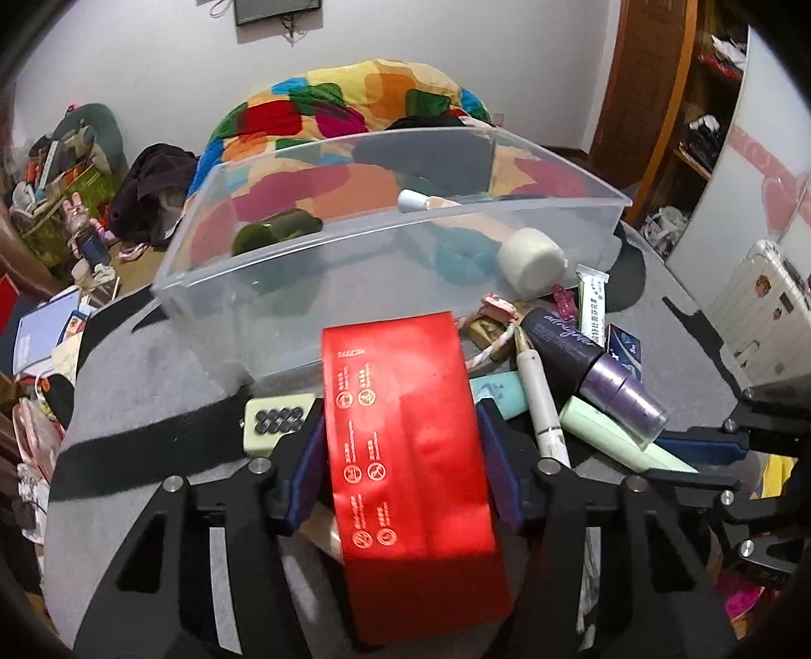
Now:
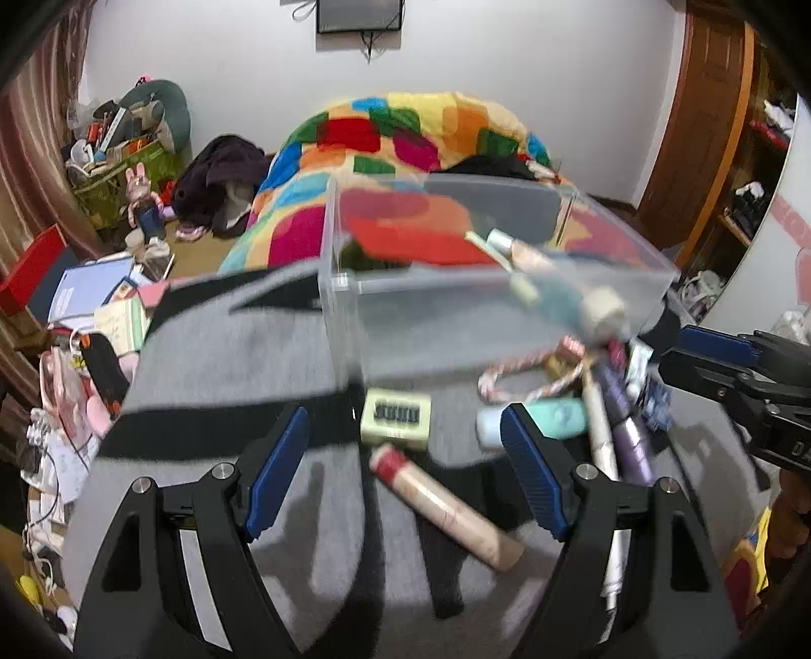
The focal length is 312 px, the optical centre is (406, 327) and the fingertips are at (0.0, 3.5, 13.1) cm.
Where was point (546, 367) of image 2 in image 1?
[471, 335]
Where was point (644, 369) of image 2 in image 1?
[602, 319]
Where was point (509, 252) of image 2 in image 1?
[423, 207]
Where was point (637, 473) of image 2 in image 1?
[606, 452]
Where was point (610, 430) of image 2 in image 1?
[555, 402]
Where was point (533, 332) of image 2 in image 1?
[451, 294]
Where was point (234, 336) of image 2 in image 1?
[138, 356]
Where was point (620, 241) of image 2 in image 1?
[565, 179]
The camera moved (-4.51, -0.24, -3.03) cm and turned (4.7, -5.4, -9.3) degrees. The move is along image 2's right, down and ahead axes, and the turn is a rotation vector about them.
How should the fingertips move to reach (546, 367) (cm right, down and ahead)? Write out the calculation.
Match in image 1: (471, 335)
Lens distortion: too large to triangulate
Estimated depth ≈ 19.2 cm
Right of the camera ≈ 9.4 cm
Down from the camera ≈ 2.7 cm
From the fingertips = (right, down, depth) - fingertips = (9.4, 2.7, 19.2) - (0.0, 3.5, 13.1) = (9.4, -0.8, 6.1) cm
Would the fingertips close on that exact spot? no
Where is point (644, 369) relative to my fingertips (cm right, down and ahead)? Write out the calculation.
Match in image 1: (602, 319)
Lens distortion: too large to triangulate
Estimated depth ≈ 18.0 cm
Right of the camera ≈ 17.7 cm
Down from the camera ≈ 3.1 cm
From the fingertips = (right, down, depth) - fingertips = (17.7, 3.1, 18.0) - (0.0, 3.5, 13.1) = (17.7, -0.4, 4.9) cm
Would the fingertips close on that exact spot? no
